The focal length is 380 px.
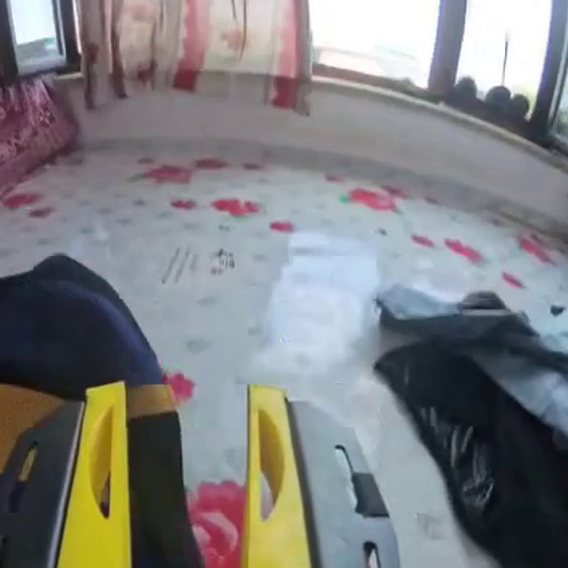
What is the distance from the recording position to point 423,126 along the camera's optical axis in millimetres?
1729

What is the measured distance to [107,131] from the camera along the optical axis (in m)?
1.68

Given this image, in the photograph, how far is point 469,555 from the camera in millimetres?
437

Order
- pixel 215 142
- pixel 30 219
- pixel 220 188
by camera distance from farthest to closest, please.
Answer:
pixel 215 142 → pixel 220 188 → pixel 30 219

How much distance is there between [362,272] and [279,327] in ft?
1.14

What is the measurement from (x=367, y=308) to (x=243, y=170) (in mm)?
886

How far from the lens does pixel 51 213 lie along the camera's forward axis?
1.07 metres

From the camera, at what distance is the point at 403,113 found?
1697 mm

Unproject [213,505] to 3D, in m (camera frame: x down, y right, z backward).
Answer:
(0.279, -0.078, -0.420)

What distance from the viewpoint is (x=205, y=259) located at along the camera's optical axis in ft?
3.05

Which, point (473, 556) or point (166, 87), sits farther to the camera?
point (166, 87)

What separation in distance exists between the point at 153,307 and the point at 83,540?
72.6 centimetres

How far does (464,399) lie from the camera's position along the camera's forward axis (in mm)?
650

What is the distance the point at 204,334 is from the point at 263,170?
102.6 cm

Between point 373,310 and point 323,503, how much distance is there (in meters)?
0.82

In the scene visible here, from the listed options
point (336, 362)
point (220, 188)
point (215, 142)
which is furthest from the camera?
point (215, 142)

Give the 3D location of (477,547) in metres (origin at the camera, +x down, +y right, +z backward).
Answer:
(0.343, 0.317, -0.448)

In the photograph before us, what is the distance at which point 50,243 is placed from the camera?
915 mm

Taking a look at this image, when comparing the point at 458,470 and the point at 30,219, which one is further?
the point at 30,219

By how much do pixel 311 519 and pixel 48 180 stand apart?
1623 millimetres

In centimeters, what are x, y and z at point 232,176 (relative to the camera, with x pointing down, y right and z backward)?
(-41.5, -17.7, -145.8)

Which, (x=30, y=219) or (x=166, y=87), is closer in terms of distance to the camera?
(x=30, y=219)

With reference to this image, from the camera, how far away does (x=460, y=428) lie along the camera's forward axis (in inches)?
24.00
